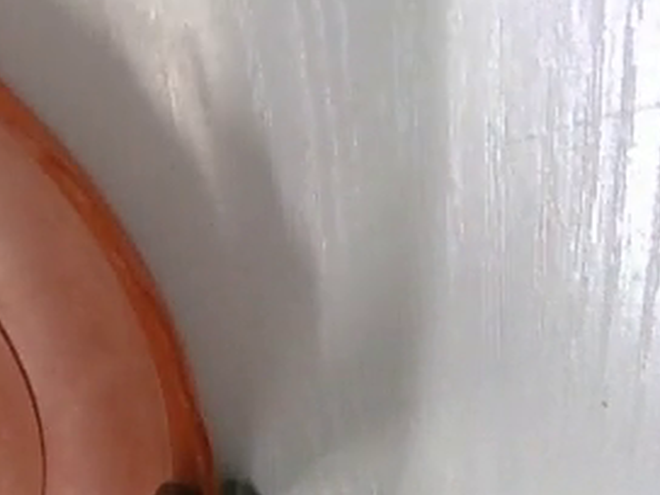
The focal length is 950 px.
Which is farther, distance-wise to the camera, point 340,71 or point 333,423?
point 333,423

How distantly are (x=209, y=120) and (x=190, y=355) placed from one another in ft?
0.111

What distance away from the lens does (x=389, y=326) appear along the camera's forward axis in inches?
4.98

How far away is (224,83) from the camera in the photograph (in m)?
0.115

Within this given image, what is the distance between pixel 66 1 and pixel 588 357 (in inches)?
3.08

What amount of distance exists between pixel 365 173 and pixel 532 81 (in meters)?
0.021

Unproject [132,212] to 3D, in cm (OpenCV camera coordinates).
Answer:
(-2.6, -0.4, 12.3)

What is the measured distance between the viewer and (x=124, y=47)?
0.114 meters

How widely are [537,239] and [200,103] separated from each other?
0.044 metres

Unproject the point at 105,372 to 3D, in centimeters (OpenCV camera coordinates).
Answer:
(-3.2, 1.8, 13.1)

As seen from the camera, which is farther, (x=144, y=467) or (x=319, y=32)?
(x=144, y=467)

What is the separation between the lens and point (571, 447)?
0.132m

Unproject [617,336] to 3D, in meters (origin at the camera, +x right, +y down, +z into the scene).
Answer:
(0.036, 0.012, 0.124)

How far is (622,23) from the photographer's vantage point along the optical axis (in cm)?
10.9

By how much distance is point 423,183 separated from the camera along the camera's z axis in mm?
118

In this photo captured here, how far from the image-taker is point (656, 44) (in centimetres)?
11.0

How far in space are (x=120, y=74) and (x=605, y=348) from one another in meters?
0.070

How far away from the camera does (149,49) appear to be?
0.114 meters

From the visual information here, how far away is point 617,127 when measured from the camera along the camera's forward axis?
0.114 meters
